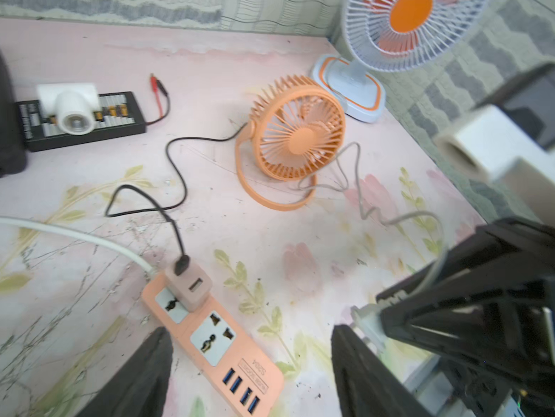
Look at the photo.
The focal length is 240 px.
How far is the surface at 161,156 from the surface at 247,223?
(1) 27.7 cm (2) 15.8 cm (3) 48.6 cm (4) 9.0 cm
(2) 15.8 cm
Measure the surface at 311,258 to the surface at 99,140, straight line.
(1) 71.9 cm (2) 33.8 cm
(2) 33.8 cm
depth from camera for the surface at 161,156
(1) 16.6 cm (2) 33.4 cm
(2) 33.4 cm
The surface at 343,25 and the surface at 311,258: which is further from the camera?
(1) the surface at 343,25 (2) the surface at 311,258
(1) the surface at 343,25
Where along the depth axis is the surface at 110,55, counting from the camera?
(1) 39.0 cm (2) 18.0 cm (3) 84.4 cm (4) 182.7 cm
(1) 39.0 cm
Estimate the camera's range to the surface at 247,223.
(1) 15.2 cm (2) 33.7 cm (3) 50.2 cm (4) 22.7 cm
(2) 33.7 cm
